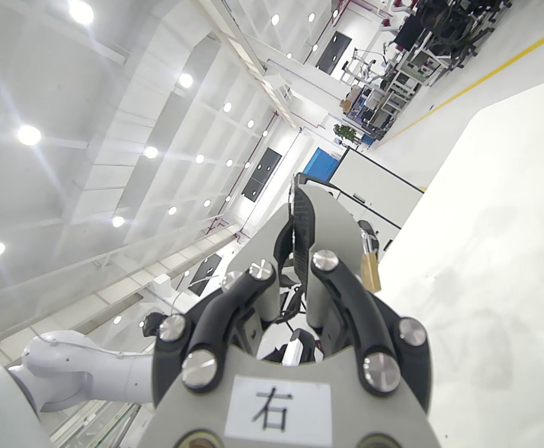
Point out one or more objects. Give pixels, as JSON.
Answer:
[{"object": "padlock", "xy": [372, 266]}]

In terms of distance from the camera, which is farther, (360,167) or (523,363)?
(360,167)

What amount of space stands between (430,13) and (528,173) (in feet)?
14.86

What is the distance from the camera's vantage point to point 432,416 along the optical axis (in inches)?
9.68

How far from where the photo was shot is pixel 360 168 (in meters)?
2.08

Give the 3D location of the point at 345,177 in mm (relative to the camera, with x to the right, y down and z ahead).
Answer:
(670, -423, 2120)

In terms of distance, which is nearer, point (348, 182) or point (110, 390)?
point (110, 390)

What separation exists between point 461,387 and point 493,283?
11.3 cm

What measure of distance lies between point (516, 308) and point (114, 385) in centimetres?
65.0

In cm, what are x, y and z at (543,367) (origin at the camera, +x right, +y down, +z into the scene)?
(20.6, 11.2, 16.6)

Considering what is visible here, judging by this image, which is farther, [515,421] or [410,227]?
[410,227]

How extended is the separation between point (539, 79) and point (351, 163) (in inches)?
54.50

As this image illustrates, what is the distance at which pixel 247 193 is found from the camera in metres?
6.31

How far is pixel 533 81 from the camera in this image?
55.48 inches

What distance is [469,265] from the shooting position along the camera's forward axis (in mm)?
302

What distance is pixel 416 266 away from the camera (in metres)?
0.42

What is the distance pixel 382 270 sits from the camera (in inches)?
21.71

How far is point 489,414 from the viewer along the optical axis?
0.19 metres
